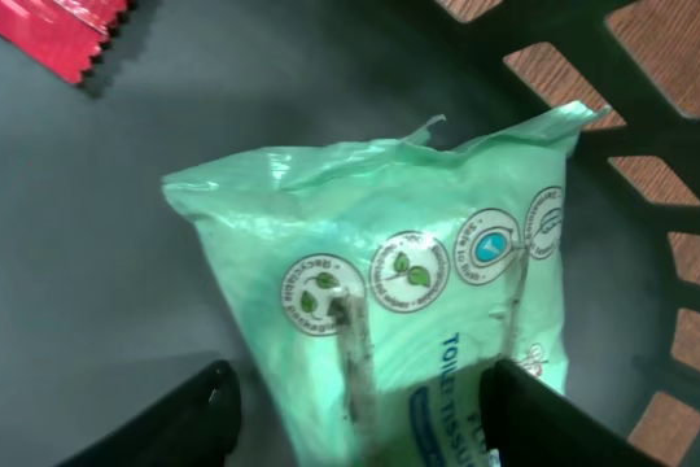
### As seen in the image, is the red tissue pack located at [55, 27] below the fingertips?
no

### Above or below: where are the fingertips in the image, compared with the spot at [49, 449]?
above

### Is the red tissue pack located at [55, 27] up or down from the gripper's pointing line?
up

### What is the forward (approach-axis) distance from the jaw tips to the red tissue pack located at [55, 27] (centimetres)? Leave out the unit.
1.3

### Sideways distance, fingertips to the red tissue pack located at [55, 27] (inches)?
left 2.2

